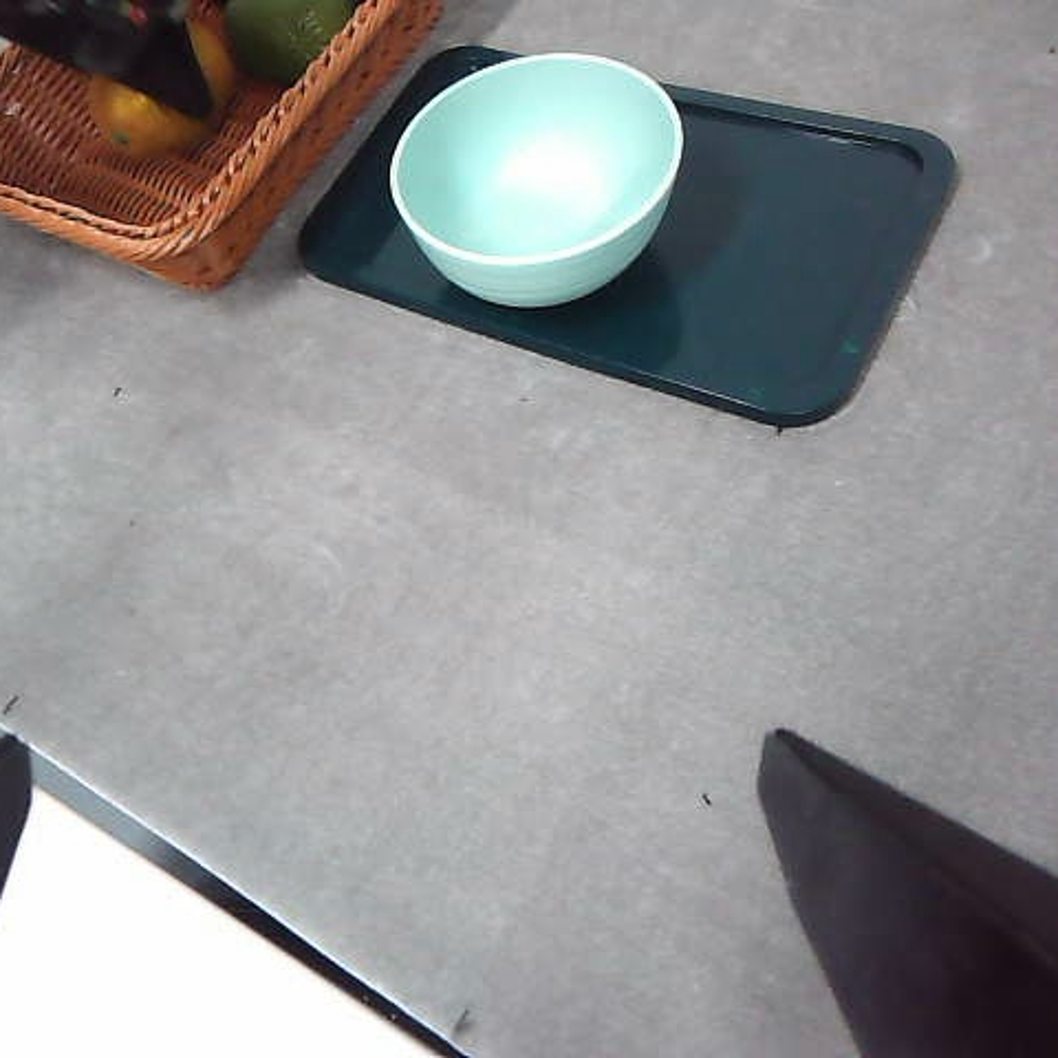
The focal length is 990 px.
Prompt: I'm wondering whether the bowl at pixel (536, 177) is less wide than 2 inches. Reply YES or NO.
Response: NO

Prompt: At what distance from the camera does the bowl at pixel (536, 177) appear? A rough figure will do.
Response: 0.47 meters

